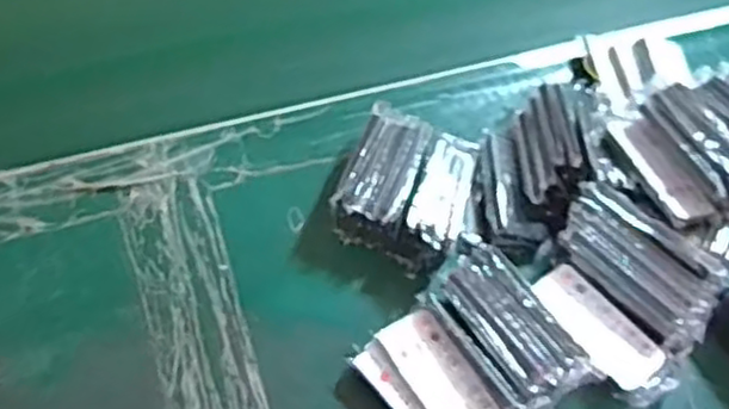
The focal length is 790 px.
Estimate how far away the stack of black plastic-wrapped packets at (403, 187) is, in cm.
57.0
